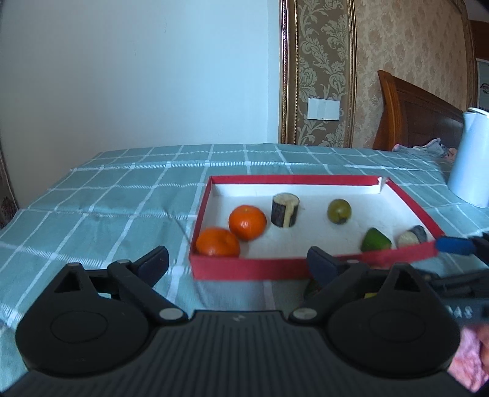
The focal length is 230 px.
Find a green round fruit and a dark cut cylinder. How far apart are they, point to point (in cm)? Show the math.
Green round fruit: pixel (338, 210), depth ≈ 27.6 cm
Dark cut cylinder: pixel (284, 203), depth ≈ 27.2 cm
Difference across the image ≈ 7.6 cm
Depth difference = 27.6 − 27.2 = 0.4 cm
Distance = √(difference across the image² + depth difference²) = √(7.6² + 0.4²) = 7.6 cm
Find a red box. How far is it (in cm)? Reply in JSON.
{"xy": [377, 202], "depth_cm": 33.7}
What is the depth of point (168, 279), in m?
0.207
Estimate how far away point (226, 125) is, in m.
0.866
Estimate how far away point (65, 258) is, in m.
0.213
